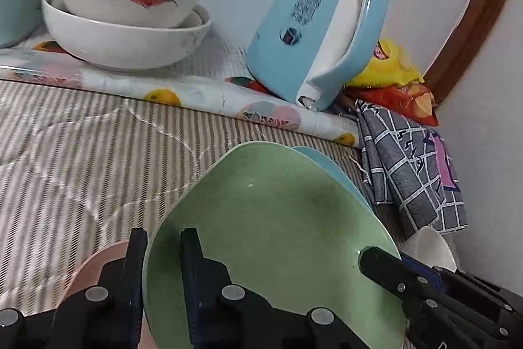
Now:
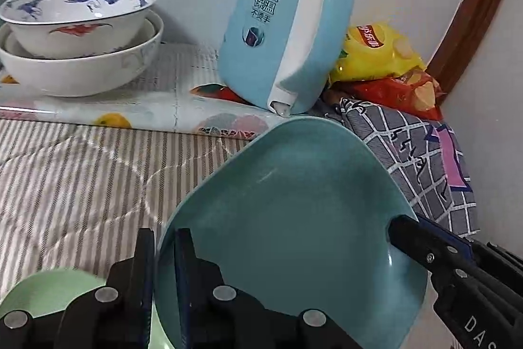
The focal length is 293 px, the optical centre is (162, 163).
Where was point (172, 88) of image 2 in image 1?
[208, 75]
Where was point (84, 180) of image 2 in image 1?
[138, 151]
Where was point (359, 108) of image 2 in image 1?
[373, 109]
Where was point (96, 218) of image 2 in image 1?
[155, 188]
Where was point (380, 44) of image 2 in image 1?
[386, 57]
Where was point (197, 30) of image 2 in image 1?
[224, 27]
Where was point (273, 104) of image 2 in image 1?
[301, 99]
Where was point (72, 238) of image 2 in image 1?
[132, 207]
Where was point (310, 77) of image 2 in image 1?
[341, 77]
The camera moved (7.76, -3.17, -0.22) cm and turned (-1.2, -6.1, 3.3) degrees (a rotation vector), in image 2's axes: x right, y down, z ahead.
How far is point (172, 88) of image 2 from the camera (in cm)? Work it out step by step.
Same point in image 1: (208, 75)
Lens distortion: small
Corrected for the turn = (208, 75) rotated by (1.2, 6.1, -3.3) degrees = (236, 63)
Disparity in x = 236 − 172 = 64 px
Pixels from centre = 236 − 162 = 74 px
Depth = (focal length × move right − pixels from centre × move ahead) ÷ disparity = (293 × 7.76 − 74 × (-0.22)) ÷ 64 = (2273.68 − (-16.28)) ÷ 64 = 2289.96 ÷ 64 = 35.8 cm
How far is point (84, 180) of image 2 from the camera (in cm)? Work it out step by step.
Same point in image 1: (138, 151)
Lens distortion: small
Corrected for the turn = (138, 151) rotated by (1.2, 6.1, -3.3) degrees = (168, 145)
Disparity in x = 168 − 84 = 84 px
Pixels from centre = 168 − 162 = 6 px
Depth = (focal length × move right − pixels from centre × move ahead) ÷ disparity = (293 × 7.76 − 6 × (-0.22)) ÷ 84 = (2273.68 − (-1.32)) ÷ 84 = 2275 ÷ 84 = 27.1 cm
